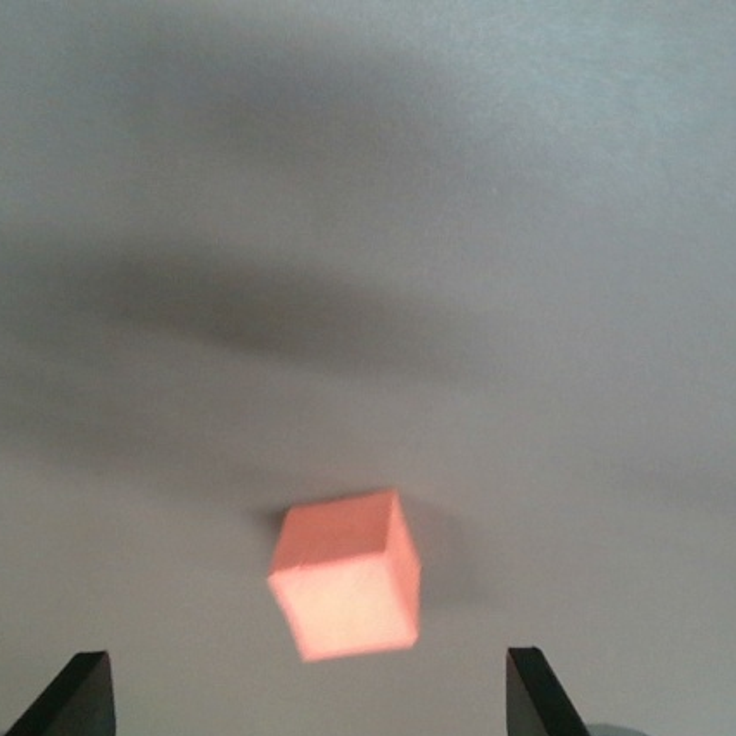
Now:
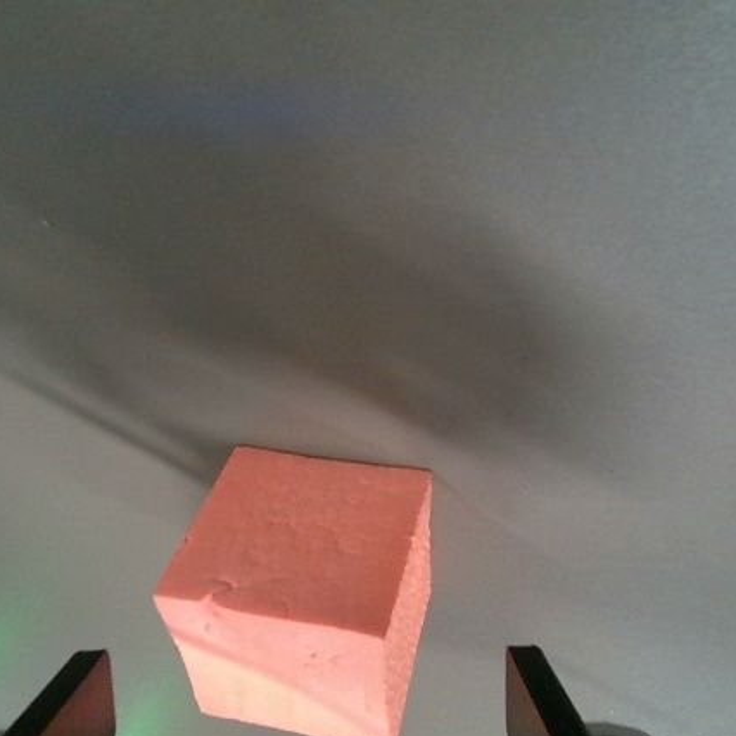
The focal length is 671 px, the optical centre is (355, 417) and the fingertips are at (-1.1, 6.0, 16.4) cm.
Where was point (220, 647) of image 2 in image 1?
[309, 596]
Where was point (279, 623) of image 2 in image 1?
[333, 567]
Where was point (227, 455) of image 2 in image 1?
[284, 515]
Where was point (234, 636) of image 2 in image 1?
[314, 586]
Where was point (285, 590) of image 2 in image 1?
[332, 550]
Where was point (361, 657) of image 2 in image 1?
[378, 573]
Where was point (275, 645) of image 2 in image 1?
[335, 584]
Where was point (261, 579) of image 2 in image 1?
[320, 552]
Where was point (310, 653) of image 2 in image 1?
[353, 578]
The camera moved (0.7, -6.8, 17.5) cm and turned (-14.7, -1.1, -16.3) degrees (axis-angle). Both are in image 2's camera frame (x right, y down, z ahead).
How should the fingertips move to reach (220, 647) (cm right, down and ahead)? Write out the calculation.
Same point in image 1: (309, 596)
Lens distortion: small
Without the rotation = (309, 596) rotated by (14.7, 1.1, 16.3) degrees = (300, 404)
Disparity in y = 404 - 647 = -243 px
Pixels from centre = 404 - 417 = -13 px
Depth = (focal length × move down - pixels from centre × move ahead) / disparity = (671 × (-6.8) - (-13) × 17.5) / (-243) = (-4562.8 - (-227.5)) / (-243) = -4335.3 / (-243) = 17.8 cm
Right of the camera = (x - centre x) × depth / focal length = (220 - 355) × 17.8 / 671 = -3.6 cm
Down from the camera = (y - centre y) × depth / focal length = (647 - 417) × 17.8 / 671 = 6.1 cm
From the fingertips = (right, down, depth) - fingertips = (-3.6, 6.1, 17.8) - (-1.1, 6.0, 16.4) = (-2.5, 0.1, 1.4) cm
Is that point where the fingertips would close? maybe
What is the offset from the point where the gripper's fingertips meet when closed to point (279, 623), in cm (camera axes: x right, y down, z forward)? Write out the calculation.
Same point in image 1: (333, 567)
Lens distortion: small
Without the rotation = (333, 567) rotated by (14.7, 1.1, 16.3) degrees = (330, 385)
Disparity in y = 385 - 623 = -238 px
Pixels from centre = 385 - 417 = -32 px
Depth = (focal length × move down - pixels from centre × move ahead) / disparity = (671 × (-6.8) - (-32) × 17.5) / (-238) = (-4562.8 - (-560)) / (-238) = -4002.8 / (-238) = 16.8 cm
Right of the camera = (x - centre x) × depth / focal length = (279 - 355) × 16.8 / 671 = -1.9 cm
Down from the camera = (y - centre y) × depth / focal length = (623 - 417) × 16.8 / 671 = 5.2 cm
From the fingertips = (right, down, depth) - fingertips = (-1.9, 5.2, 16.8) - (-1.1, 6.0, 16.4) = (-0.8, -0.8, 0.4) cm
Is that point where the fingertips would close? maybe
